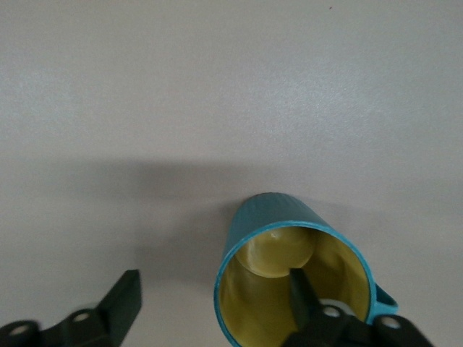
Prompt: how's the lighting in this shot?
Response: it's fairly dim and soft, with blurry shadows on the pale surface.

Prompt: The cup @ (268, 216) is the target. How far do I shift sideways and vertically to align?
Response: I'd say 3.2cm to the right and 3.5cm up.

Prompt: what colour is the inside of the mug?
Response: yellow, kind of mustard

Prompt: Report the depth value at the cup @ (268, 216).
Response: Maybe 16.5cm.

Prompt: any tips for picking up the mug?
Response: grip it gently by the rim or the handle so it doesn't slip or roll.

